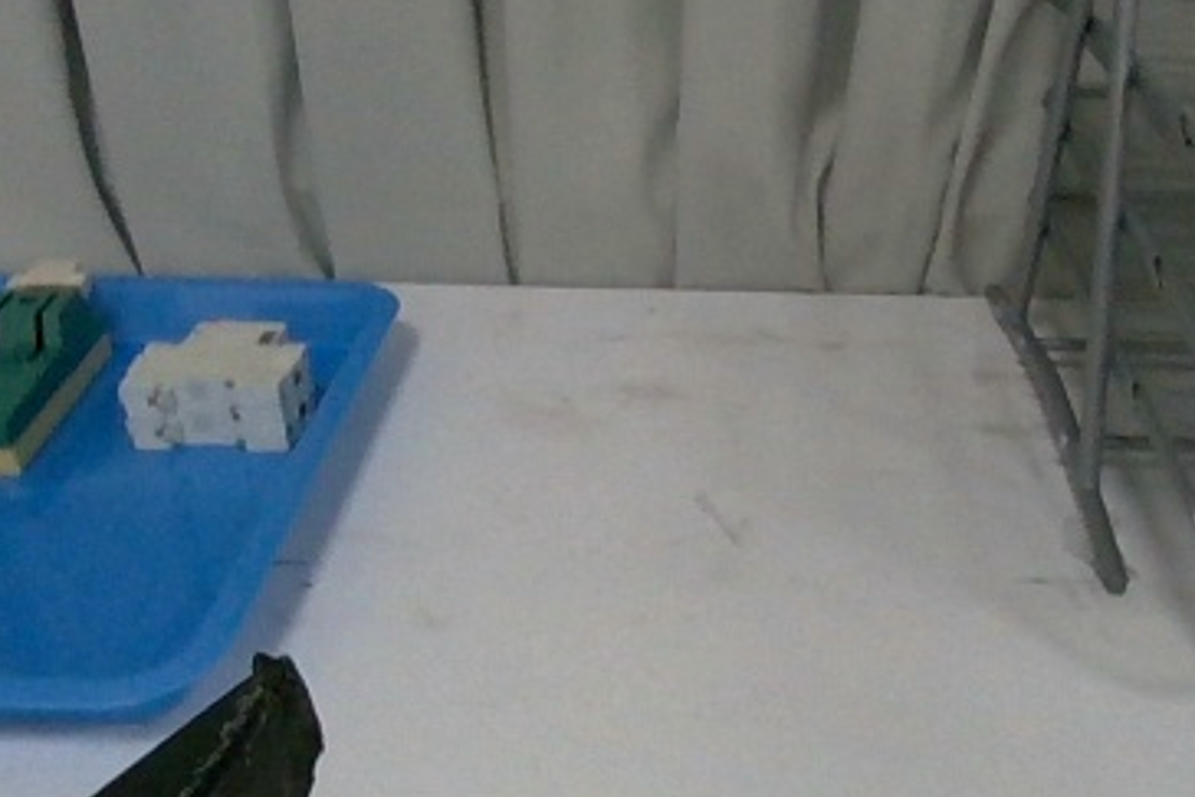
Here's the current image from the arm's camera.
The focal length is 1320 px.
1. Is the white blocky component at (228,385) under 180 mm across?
yep
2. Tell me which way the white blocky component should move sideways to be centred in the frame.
right
